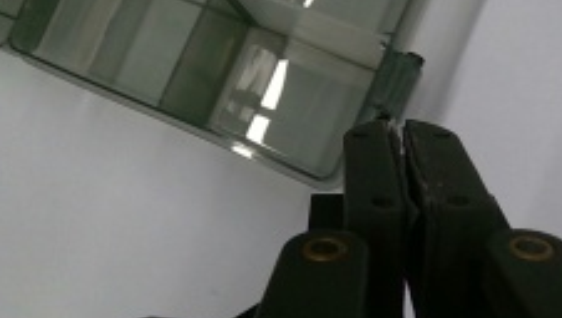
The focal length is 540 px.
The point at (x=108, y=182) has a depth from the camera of 23.4 cm.
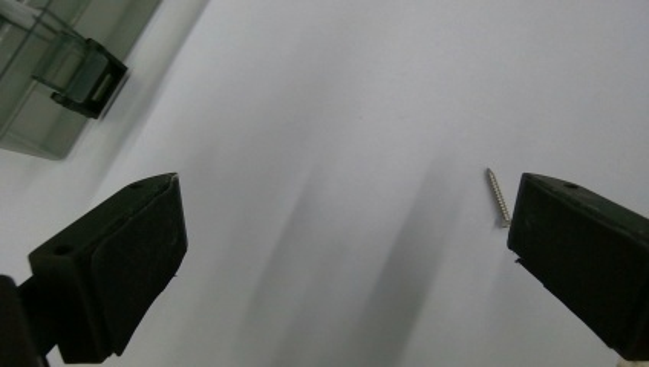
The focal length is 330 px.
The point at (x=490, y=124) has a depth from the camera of 14.0 cm.
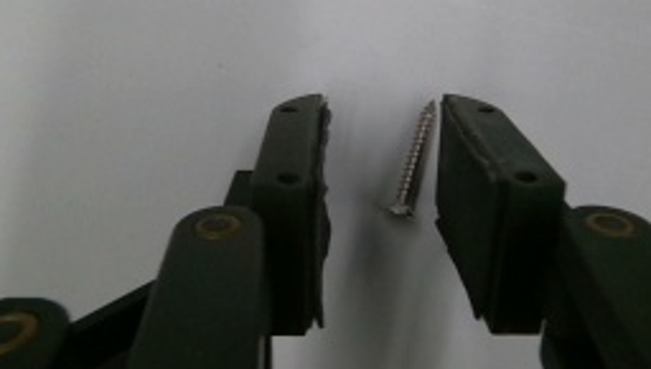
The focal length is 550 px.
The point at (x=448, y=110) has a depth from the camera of 9.4 cm.
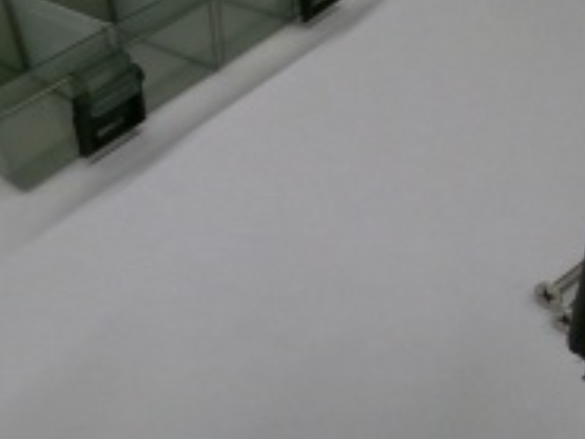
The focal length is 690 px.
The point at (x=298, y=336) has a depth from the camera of 17.7 cm.
